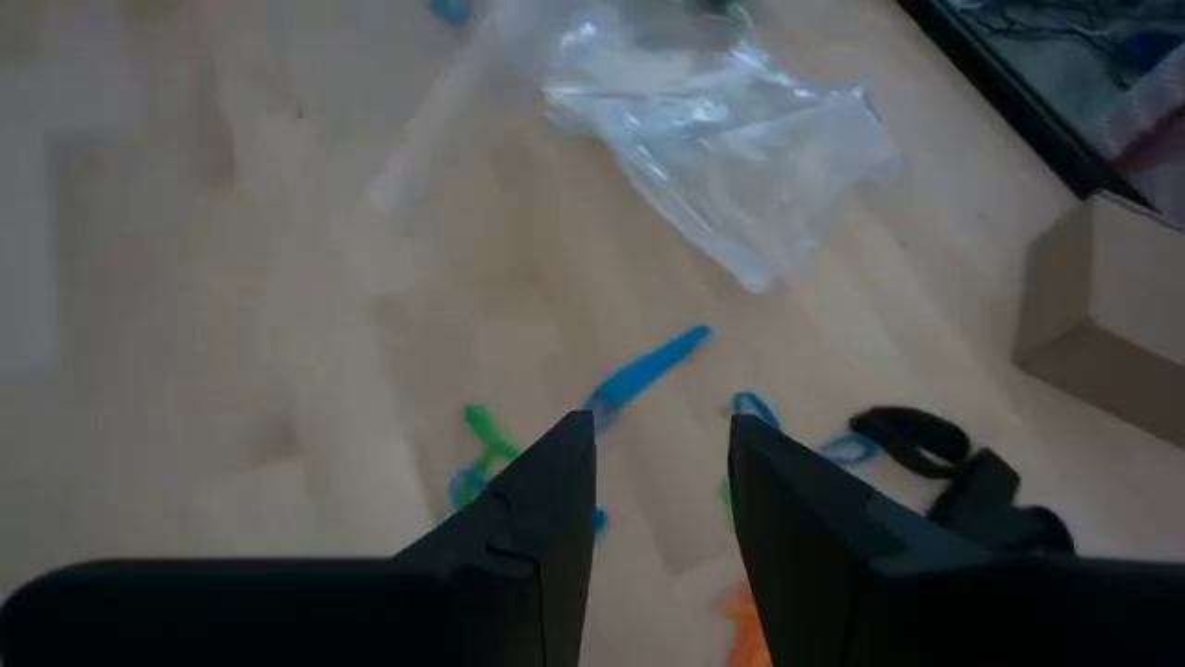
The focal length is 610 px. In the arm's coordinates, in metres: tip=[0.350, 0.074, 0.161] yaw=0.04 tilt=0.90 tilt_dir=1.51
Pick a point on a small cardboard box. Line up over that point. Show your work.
Small cardboard box: pixel (1100, 332)
Going straight down, the gripper lands at: (574, 583)
Offset right in the picture: about 0.259 m
Offset up in the picture: about 0.116 m
Picture right, in the arm's axes = (cos(yaw), sin(yaw)) = (cos(0.04), sin(0.04)) = (0.999, 0.040)
Picture up, in the arm's axes = (-sin(yaw), cos(yaw)) = (-0.040, 0.999)
Move = offset right * picture right + offset up * picture up = 0.259 * (0.999, 0.040) + 0.116 * (-0.040, 0.999) = (0.254, 0.126) m
New position = tip + move = (0.350, 0.074) + (0.254, 0.126) = (0.604, 0.200) m
Distance to move = sqrt(0.254^2 + 0.126^2) = 0.284 m
Lined up to begin with (within 0.02 m)? 0.284 >= 0.02, so no
